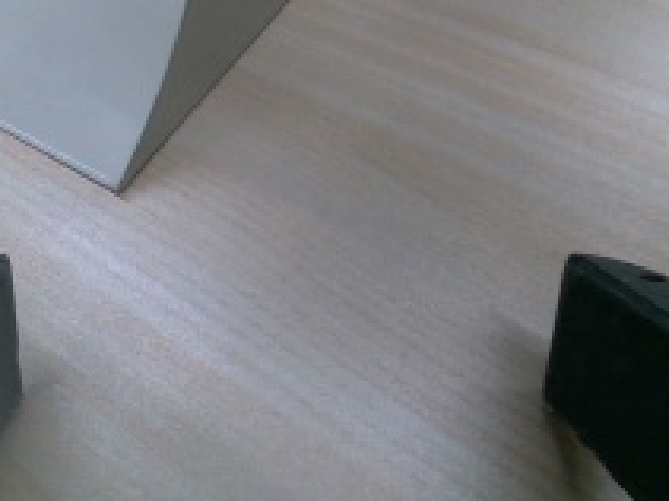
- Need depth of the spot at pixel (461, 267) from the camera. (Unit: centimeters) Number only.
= 11.9
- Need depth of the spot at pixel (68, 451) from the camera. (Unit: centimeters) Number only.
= 9.5
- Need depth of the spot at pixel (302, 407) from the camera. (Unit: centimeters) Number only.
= 10.3
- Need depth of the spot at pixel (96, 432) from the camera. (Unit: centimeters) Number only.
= 9.7
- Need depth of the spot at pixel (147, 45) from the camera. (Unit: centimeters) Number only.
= 13.3
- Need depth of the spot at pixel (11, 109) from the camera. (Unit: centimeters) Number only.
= 12.2
